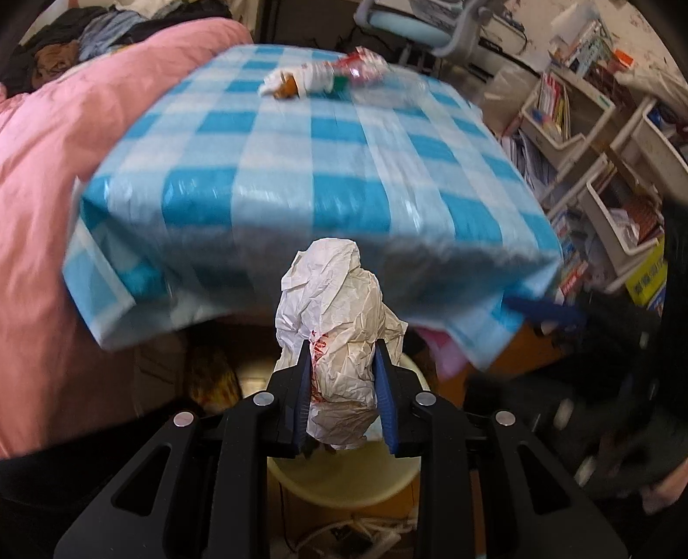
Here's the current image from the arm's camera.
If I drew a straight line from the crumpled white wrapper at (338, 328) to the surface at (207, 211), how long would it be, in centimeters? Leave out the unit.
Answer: 12.8
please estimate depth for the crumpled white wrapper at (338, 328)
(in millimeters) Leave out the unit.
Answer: 101
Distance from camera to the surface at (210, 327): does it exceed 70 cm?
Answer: No
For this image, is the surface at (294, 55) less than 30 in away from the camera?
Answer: Yes
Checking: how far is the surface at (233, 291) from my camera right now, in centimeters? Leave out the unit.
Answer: 25.4
